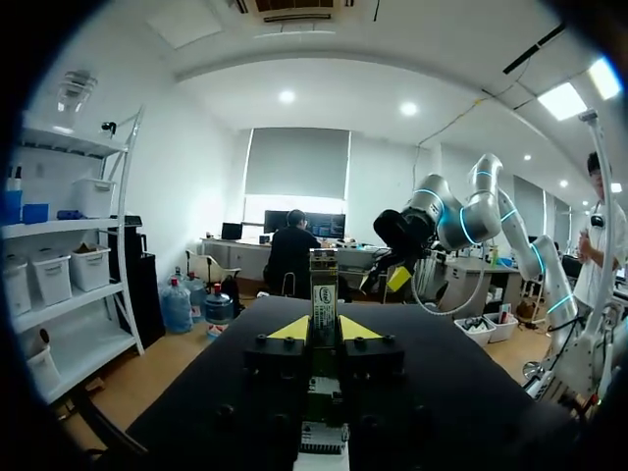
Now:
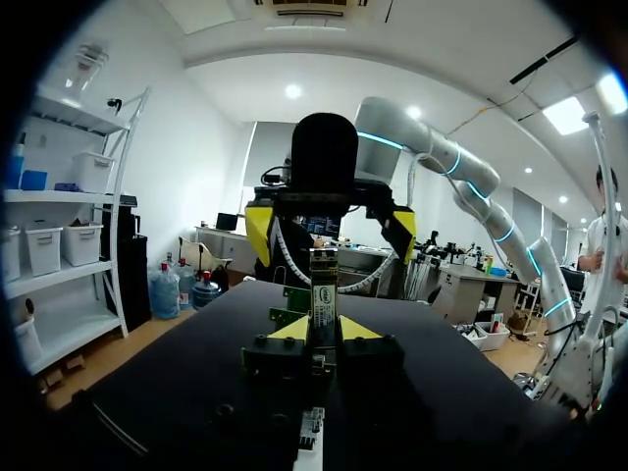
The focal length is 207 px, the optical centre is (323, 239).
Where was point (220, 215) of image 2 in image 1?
[224, 225]
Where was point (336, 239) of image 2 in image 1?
[341, 241]
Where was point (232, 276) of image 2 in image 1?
[241, 284]
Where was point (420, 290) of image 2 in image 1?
[428, 286]
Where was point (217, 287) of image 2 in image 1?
[228, 299]
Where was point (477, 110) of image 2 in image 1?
[472, 102]
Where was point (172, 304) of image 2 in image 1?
[185, 318]
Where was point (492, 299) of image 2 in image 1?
[499, 290]
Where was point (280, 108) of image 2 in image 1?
[275, 113]
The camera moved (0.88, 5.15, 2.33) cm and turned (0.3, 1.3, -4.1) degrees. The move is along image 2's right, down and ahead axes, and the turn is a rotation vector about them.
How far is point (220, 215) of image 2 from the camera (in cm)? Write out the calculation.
Match in image 1: (224, 225)
Lens distortion: too large to triangulate
Depth by eye ~ 252.0 cm
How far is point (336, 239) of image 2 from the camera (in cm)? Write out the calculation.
Match in image 1: (341, 241)
Lens distortion: small
Corrected for the turn = (341, 241) rotated by (-0.3, -1.3, 4.1) degrees = (336, 243)
Parallax in y = 243 - 239 = 4 px, too small to triangulate
Depth by eye ~ 293.4 cm
